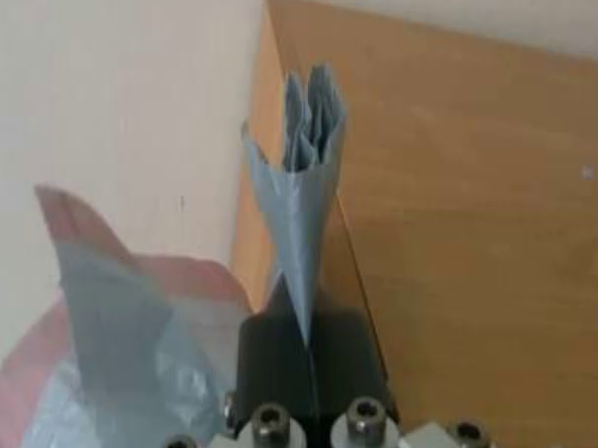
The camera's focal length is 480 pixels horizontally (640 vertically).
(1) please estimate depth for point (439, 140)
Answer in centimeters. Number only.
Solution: 26.1
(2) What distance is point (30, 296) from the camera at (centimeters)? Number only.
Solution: 42.8
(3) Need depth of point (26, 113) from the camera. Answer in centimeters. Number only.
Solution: 35.5
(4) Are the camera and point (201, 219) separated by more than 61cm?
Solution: No
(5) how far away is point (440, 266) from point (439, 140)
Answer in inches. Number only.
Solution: 3.2
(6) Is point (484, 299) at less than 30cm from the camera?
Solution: Yes
